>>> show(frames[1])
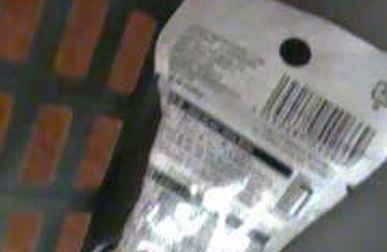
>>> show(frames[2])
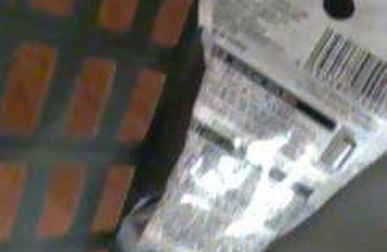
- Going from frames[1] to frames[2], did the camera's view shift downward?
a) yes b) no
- a
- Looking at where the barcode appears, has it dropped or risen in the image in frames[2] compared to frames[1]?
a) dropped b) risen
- b
